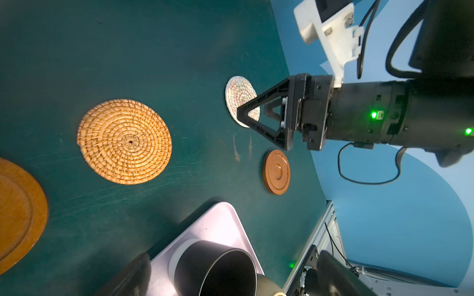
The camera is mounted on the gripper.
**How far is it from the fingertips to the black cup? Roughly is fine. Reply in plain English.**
Roughly 0.10 m.

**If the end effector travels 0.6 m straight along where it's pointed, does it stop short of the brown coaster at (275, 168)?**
No.

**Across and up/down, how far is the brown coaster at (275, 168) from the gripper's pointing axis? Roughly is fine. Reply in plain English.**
You'd move 0.11 m right and 0.11 m down.

